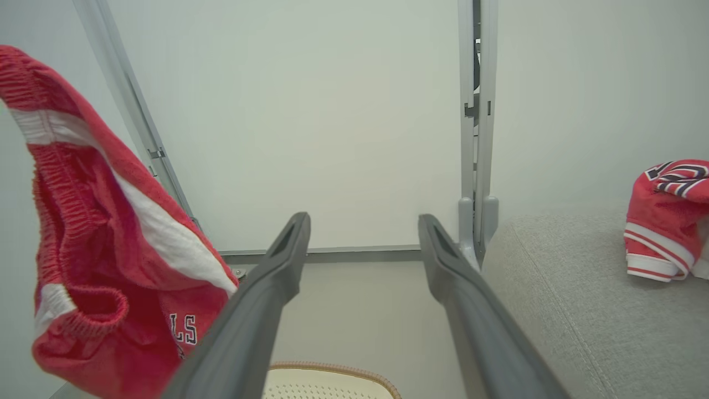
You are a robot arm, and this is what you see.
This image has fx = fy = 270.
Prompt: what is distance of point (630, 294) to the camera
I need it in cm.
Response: 26.9

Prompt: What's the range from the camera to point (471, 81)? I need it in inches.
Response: 26.1

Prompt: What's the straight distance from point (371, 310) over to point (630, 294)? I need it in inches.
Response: 23.0

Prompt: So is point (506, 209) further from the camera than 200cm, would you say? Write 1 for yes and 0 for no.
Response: 0

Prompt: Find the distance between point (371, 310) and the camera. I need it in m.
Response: 0.759

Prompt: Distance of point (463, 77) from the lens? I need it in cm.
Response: 66.2

